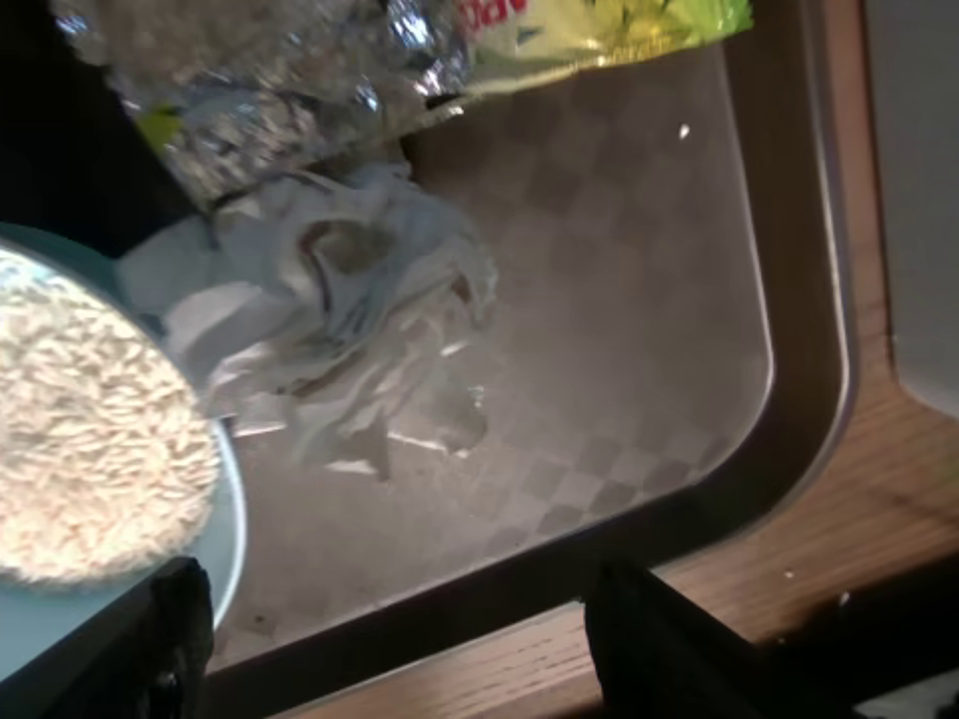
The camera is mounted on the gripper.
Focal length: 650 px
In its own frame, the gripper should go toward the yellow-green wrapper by 3 cm right and 7 cm up.
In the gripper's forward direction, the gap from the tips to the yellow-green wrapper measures 8 cm.
